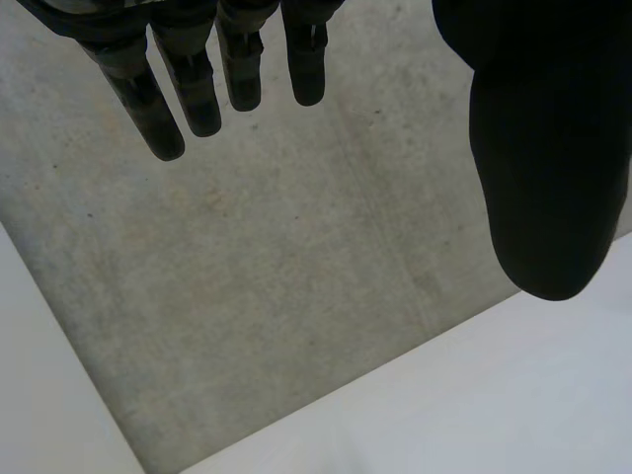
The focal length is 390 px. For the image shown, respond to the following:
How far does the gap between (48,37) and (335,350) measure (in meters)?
0.697

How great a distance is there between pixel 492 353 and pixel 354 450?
266mm

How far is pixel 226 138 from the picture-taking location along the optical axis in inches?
25.80

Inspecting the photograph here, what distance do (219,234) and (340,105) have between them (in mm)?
309

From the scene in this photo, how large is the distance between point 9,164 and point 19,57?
165 mm

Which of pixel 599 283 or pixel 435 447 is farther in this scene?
pixel 599 283

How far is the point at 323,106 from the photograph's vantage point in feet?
2.218

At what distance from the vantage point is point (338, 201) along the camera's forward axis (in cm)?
69.3

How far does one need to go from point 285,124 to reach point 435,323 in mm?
460

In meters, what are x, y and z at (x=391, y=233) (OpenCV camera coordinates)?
(0.137, -0.012, 0.713)

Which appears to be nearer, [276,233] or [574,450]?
[574,450]

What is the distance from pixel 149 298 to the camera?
25.87 inches

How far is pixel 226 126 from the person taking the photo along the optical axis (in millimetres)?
654

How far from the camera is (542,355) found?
567mm

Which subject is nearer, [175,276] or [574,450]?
[574,450]

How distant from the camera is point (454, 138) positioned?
716mm

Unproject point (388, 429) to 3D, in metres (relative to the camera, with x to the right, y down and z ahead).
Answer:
(0.107, 0.283, 0.578)

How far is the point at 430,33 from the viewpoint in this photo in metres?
0.693

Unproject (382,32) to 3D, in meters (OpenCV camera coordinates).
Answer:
(0.116, -0.368, 0.680)

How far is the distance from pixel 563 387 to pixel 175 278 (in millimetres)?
600

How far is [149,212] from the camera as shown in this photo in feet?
2.117
